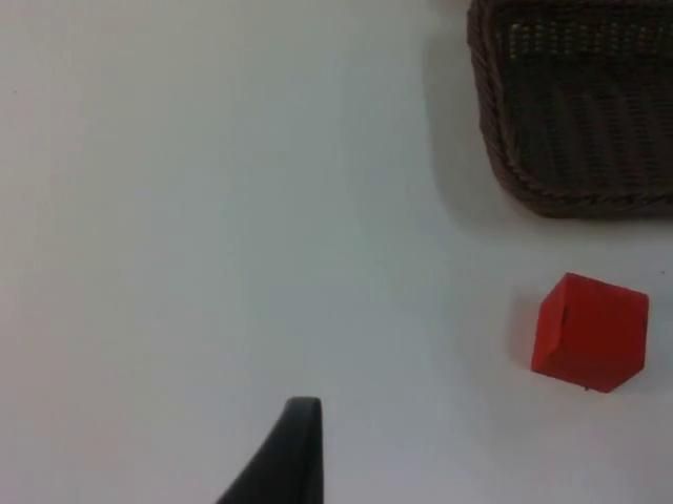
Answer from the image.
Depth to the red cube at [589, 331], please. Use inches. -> around 14.6 in
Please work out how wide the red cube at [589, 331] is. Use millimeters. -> around 67 mm
